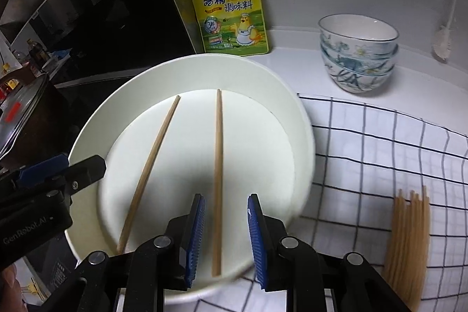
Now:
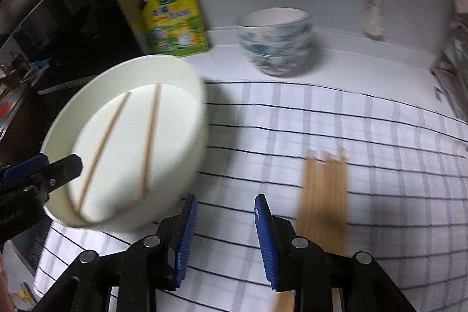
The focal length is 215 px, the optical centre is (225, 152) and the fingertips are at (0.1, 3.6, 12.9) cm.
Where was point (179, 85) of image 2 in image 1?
[245, 93]
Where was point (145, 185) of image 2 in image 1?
[219, 217]
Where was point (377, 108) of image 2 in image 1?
[452, 143]
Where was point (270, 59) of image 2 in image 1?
[357, 76]
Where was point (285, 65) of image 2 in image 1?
[371, 84]
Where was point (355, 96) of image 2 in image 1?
[436, 129]
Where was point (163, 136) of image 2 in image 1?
[233, 157]
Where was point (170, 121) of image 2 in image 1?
[241, 139]
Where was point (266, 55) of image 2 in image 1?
[354, 71]
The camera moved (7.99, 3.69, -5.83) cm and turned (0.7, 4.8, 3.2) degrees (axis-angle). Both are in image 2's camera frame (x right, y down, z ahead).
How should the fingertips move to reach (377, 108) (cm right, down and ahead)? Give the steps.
In image 1: (452, 143)
Lens distortion: too large to triangulate
Depth by eye ~ 24.9 cm
Right of the camera ~ 22.0 cm
Down from the camera ~ -6.5 cm
From the fingertips = (right, down, depth) - fingertips = (22.0, -6.5, 24.9) - (0.1, 3.6, 12.9) = (21.9, -10.1, 12.0) cm
Between the fingers? no
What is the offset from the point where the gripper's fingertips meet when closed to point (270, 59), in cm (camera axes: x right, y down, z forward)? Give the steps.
In image 1: (357, 76)
Lens distortion: too large to triangulate
Depth by eye ~ 30.1 cm
Right of the camera ~ 6.8 cm
Down from the camera ~ -14.2 cm
From the fingertips = (right, down, depth) - fingertips = (6.8, -14.2, 30.1) - (0.1, 3.6, 12.9) = (6.7, -17.8, 17.2) cm
Between the fingers? no
